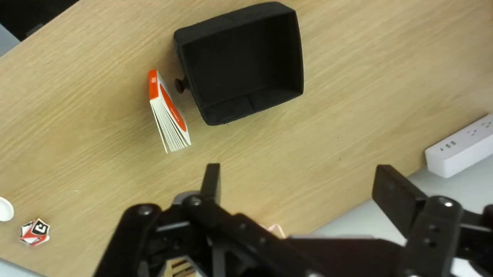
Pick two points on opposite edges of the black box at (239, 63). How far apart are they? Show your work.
Actual size ≈ 17.4 cm
Edges: (184, 81), (300, 44)
Size in the image = sqrt((300 - 184)^2 + (81 - 44)^2) = 122 px
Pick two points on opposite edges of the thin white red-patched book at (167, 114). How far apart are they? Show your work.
Actual size ≈ 12.4 cm
Edges: (153, 70), (179, 149)
Size in the image = sqrt((179 - 153)^2 + (149 - 70)^2) = 83 px
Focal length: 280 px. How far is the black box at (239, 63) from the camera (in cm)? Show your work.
Depth = focal length * actual size / size in the image = 280 * 17.4 / 122 = 39.9 cm
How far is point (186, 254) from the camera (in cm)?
11.6
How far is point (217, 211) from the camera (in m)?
0.107
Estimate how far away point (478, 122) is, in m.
0.682
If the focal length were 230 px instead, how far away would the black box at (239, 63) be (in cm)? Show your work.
Depth = focal length * actual size / size in the image = 230 * 17.4 / 122 = 32.8 cm
